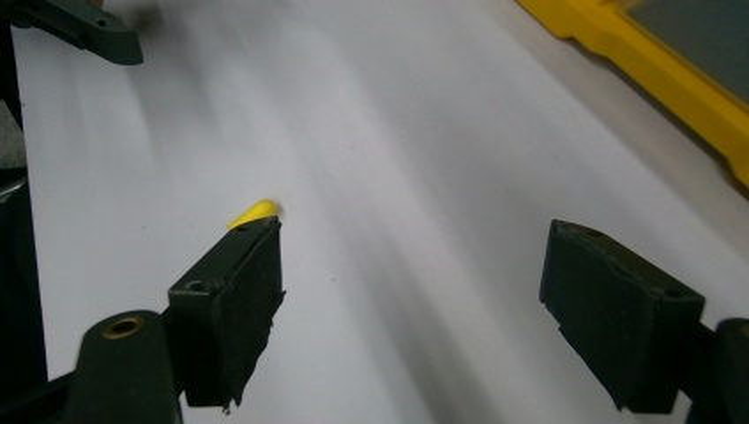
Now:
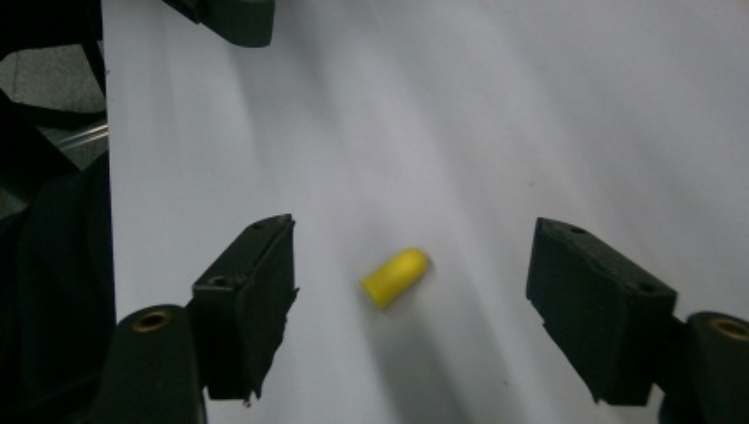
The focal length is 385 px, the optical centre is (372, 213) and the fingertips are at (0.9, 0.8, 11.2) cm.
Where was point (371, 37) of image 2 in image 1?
[241, 57]
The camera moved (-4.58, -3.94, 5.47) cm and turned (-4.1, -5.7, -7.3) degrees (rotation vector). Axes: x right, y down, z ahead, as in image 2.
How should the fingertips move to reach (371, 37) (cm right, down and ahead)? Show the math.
Match in image 1: (241, 57)
Lens distortion: small
With the camera's turn undone = (241, 57) rotated by (4.1, 5.7, 7.3) degrees = (301, 15)
Parallax in x = 301 − 371 = -70 px
Pixels from centre = 301 − 372 = -71 px
Depth = (focal length × move right − pixels from centre × move ahead) ÷ parallax = (385 × (-4.58) − (-71) × 5.47) ÷ (-70) = (-1763.3 − (-388.37)) ÷ (-70) = -1374.93 ÷ (-70) = 19.6 cm
Right of the camera = (x − centre x) × depth ÷ focal length = (371 − 372) × 19.6 ÷ 385 = -0.1 cm
Down from the camera = (y − centre y) × depth ÷ focal length = (37 − 213) × 19.6 ÷ 385 = -9.0 cm
Offset = (right, down, depth) − fingertips = (-0.1, -9.0, 19.6) − (0.9, 0.8, 11.2) = (-1.0, -9.8, 8.4) cm
Between the fingers? no
